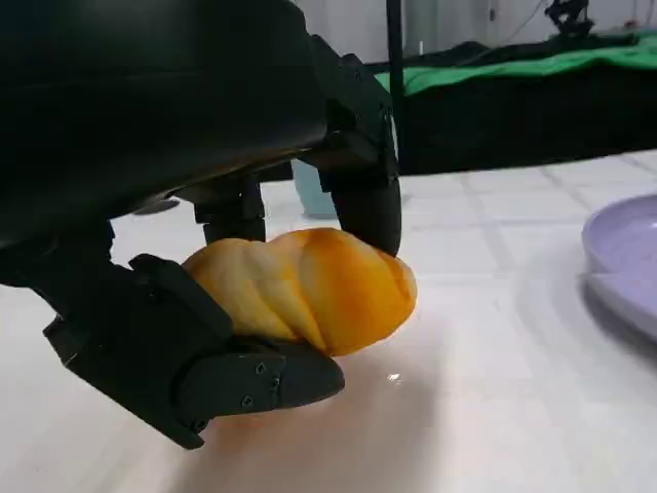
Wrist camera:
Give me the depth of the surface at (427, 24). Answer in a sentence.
Its depth is about 170 centimeters.
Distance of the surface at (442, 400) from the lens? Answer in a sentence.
It's about 17 centimeters away.
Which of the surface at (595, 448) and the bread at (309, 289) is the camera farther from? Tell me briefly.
Looks like the surface at (595, 448).
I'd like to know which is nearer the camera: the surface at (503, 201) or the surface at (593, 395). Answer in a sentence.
The surface at (593, 395) is the nearer one.
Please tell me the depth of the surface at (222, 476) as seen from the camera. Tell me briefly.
About 15 centimeters from the camera.
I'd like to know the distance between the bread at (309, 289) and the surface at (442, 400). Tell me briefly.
Just about 9 centimeters.
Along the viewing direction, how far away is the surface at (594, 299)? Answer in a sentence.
I'd say 22 centimeters.
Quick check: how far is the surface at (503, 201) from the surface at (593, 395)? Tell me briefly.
approx 26 centimeters
